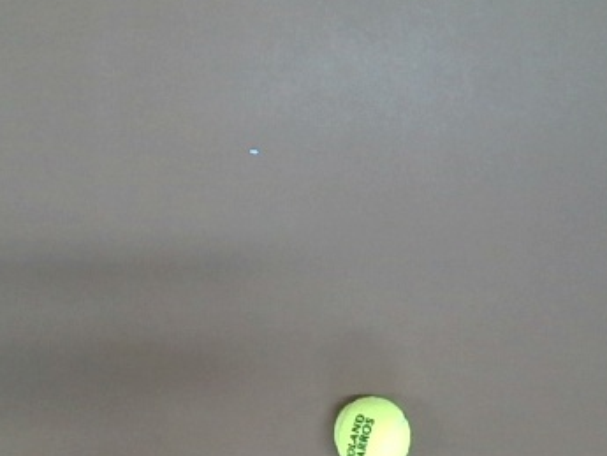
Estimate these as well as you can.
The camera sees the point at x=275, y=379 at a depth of sixty-three centimetres.
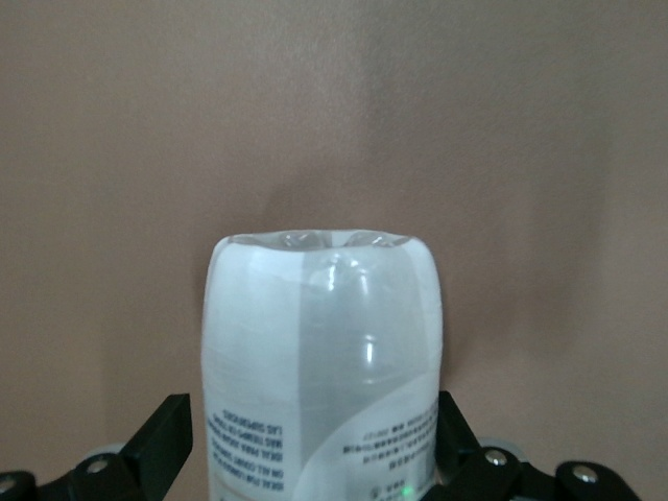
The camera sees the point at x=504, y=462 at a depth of ten centimetres.
